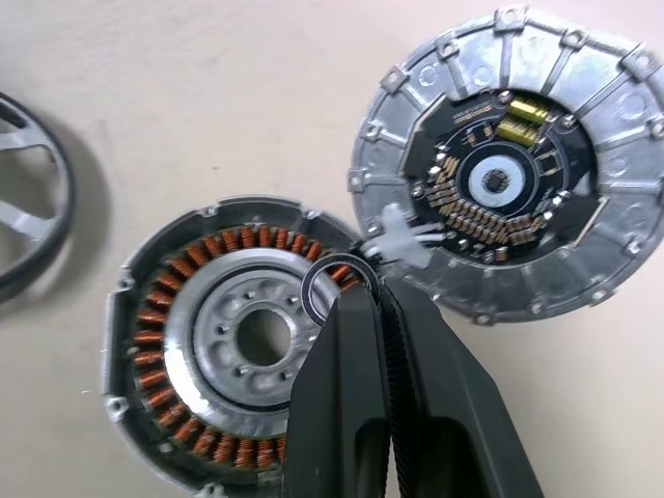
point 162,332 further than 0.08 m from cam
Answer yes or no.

Yes.

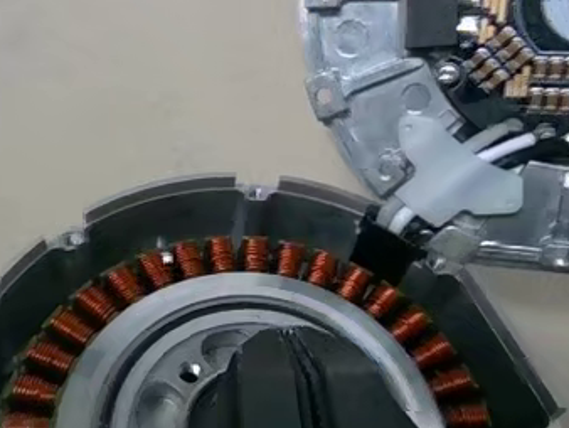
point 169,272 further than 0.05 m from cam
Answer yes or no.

Yes.

